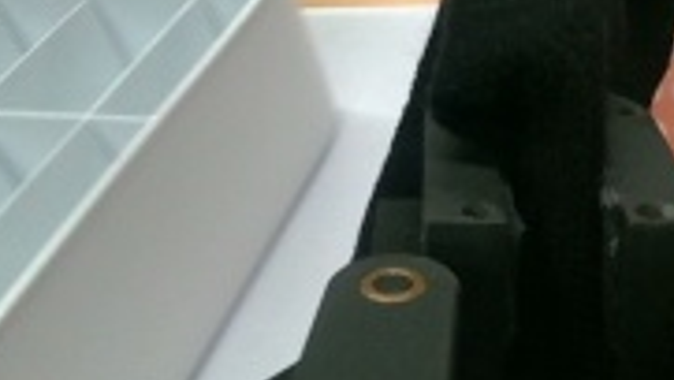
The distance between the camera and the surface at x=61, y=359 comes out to 22 cm.
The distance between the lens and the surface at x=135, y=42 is 38 cm.
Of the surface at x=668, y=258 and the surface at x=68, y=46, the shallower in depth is the surface at x=668, y=258.
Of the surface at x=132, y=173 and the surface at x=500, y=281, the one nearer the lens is the surface at x=500, y=281.
